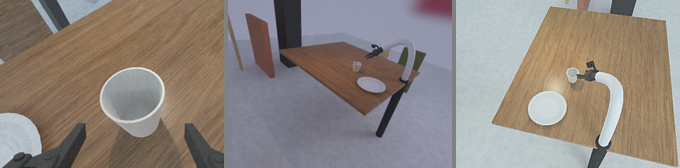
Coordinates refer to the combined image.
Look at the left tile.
fingertip distance (the cup near (134, 100)): 0.166m
